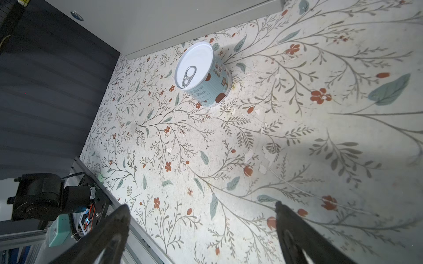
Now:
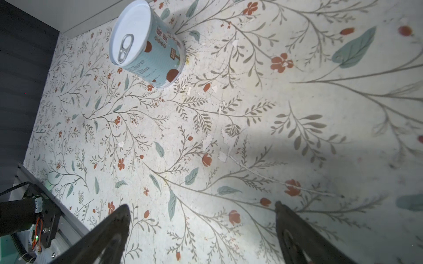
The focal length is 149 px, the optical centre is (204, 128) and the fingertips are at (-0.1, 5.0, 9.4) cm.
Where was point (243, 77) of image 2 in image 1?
[284, 105]
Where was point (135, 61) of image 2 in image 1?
[196, 87]
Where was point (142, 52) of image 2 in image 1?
[203, 81]
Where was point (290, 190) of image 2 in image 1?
[326, 205]
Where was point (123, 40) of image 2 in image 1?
[187, 70]
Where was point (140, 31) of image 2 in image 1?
[202, 65]
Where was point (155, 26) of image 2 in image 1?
[215, 62]
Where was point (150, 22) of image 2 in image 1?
[212, 59]
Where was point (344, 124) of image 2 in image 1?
[379, 153]
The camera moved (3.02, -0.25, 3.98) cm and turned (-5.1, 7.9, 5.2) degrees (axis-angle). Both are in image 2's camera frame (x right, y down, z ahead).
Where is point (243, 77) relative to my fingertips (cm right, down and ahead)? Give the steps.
Match in image 1: (284, 105)
Lens distortion: small
With the camera's turn undone = (284, 105) rotated by (5.1, -7.9, -5.2) degrees = (258, 87)
Parallax in x = 258 - 243 = 15 px
Pixels from centre = 258 - 204 = 54 px
Depth = (focal length * move right - pixels from centre * move ahead) / parallax = (149 * 3.02 - 54 * 3.98) / 15 = (449.98 - 214.92) / 15 = 235.06 / 15 = 15.7 cm
Right of the camera ≈ 4.1 cm
Down from the camera ≈ -5.1 cm
From the fingertips = (right, down, depth) - fingertips = (4.1, -5.1, 15.7) - (-0.1, 5.0, 9.4) = (4.2, -10.1, 6.3) cm
Between the fingers? no
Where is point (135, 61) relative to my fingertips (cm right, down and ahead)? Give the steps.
Match in image 1: (196, 87)
Lens distortion: small
With the camera's turn undone = (196, 87) rotated by (5.1, -7.9, -5.2) degrees = (170, 73)
Parallax in x = 170 - 135 = 35 px
Pixels from centre = 170 - 204 = -34 px
Depth = (focal length * move right - pixels from centre * move ahead) / parallax = (149 * 3.02 - (-34) * 3.98) / 35 = (449.98 - (-135.32)) / 35 = 585.3 / 35 = 16.7 cm
Right of the camera ≈ -7.7 cm
Down from the camera ≈ -7.1 cm
From the fingertips = (right, down, depth) - fingertips = (-7.7, -7.1, 16.7) - (-0.1, 5.0, 9.4) = (-7.6, -12.1, 7.3) cm
Between the fingers? no
